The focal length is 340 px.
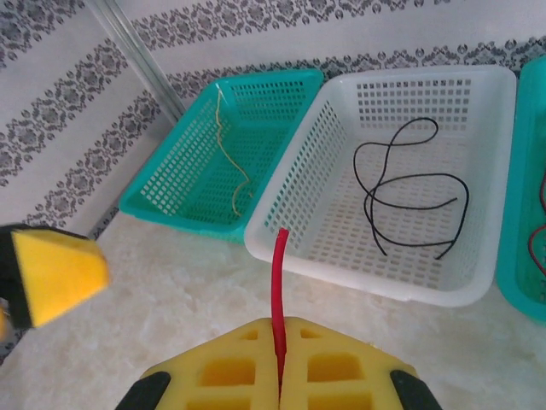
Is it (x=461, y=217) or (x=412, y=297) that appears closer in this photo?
(x=412, y=297)

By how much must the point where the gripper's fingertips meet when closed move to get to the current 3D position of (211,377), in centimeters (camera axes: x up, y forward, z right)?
(0.0, -2.3, -1.4)

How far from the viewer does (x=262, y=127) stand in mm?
708

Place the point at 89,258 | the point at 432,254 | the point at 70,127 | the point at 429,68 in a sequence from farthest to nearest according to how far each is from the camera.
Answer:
1. the point at 70,127
2. the point at 429,68
3. the point at 432,254
4. the point at 89,258

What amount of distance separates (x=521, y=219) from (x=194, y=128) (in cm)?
54.5

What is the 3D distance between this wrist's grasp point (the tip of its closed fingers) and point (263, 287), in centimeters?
40.0

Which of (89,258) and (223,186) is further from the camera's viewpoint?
(223,186)

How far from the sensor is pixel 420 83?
0.49 m

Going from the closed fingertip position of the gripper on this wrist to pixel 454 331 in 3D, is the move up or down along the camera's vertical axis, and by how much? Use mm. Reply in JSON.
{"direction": "down", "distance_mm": 100}

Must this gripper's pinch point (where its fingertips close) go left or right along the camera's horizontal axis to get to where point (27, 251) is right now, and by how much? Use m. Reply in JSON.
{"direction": "left", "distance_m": 0.141}

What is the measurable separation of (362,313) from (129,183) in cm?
64.9

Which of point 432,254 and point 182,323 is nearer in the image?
point 432,254

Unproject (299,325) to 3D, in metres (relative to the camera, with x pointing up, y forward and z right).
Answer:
(-0.029, 0.084, 0.006)

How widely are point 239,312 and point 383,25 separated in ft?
1.59

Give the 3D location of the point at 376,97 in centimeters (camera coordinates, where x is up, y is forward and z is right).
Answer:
(17.8, 53.9, 16.7)

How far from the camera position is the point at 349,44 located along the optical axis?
566 mm

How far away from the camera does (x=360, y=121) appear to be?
1.898ft

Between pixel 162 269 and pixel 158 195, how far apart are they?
133 mm

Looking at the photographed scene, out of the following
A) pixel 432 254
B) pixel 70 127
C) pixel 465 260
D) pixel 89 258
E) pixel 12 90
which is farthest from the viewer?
pixel 70 127

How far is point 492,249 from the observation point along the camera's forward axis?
0.987 feet

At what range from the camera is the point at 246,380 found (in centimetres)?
7.1

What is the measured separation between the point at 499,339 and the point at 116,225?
67.3 cm

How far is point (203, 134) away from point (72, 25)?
0.34 metres

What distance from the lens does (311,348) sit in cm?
7.2

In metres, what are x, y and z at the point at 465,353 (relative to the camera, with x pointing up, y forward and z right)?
(-0.152, 0.350, 0.202)

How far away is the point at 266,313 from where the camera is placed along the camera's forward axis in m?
0.46

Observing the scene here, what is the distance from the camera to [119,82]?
0.77m
